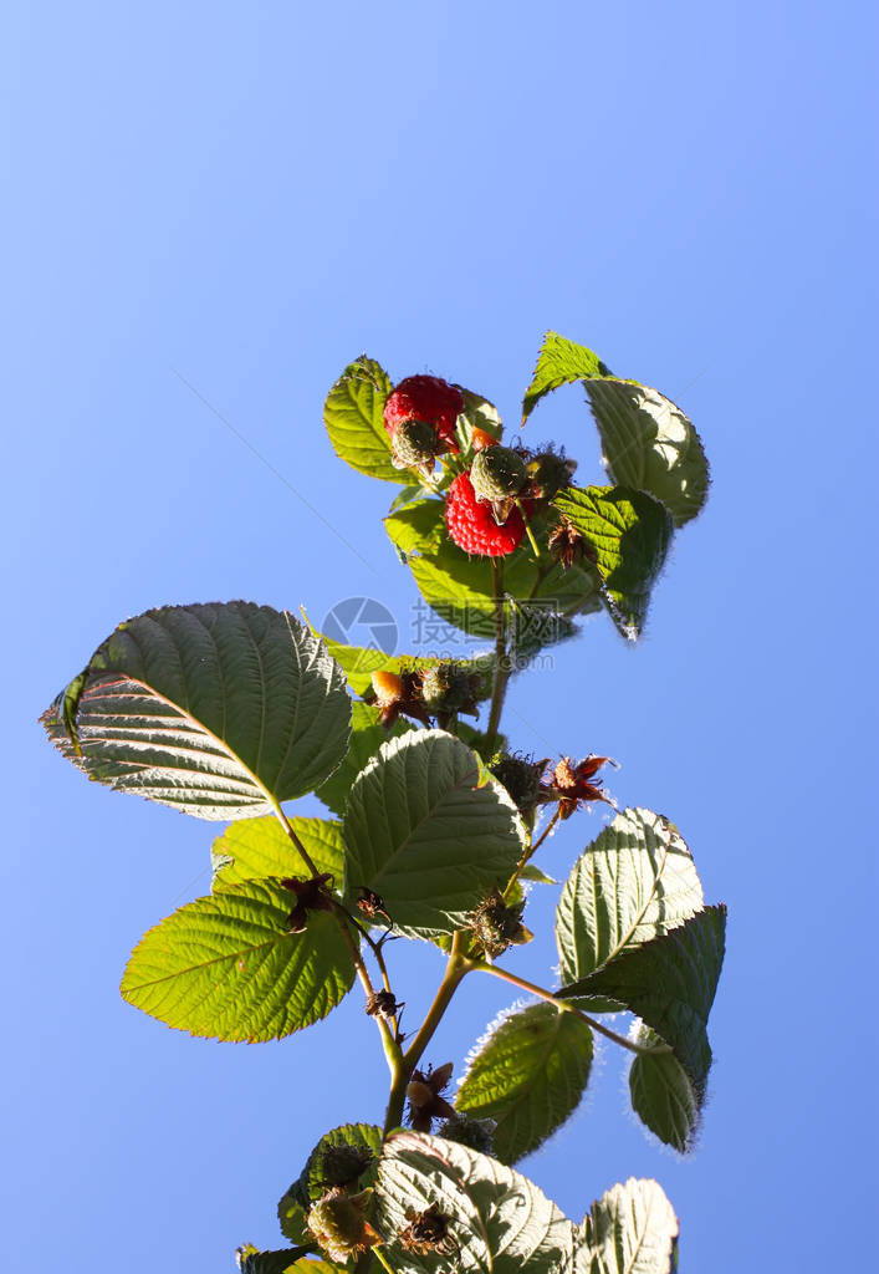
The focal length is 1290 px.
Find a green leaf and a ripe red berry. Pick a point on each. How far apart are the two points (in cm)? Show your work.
Green leaf: pixel (207, 711), depth ≈ 26.6 cm
Ripe red berry: pixel (479, 523), depth ≈ 31.1 cm
Gap across the image ≈ 7.2 cm
Depth gap = 31.1 - 26.6 = 4.5 cm
Total distance = √(gap across the image² + depth gap²) = √(7.2² + 4.5²) = 8.5 cm
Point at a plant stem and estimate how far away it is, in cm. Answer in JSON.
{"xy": [349, 944], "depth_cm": 27.0}
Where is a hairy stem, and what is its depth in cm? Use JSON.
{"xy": [567, 1009], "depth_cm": 27.7}
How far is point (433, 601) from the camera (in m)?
0.340
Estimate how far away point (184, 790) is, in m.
0.274
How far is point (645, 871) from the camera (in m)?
0.277
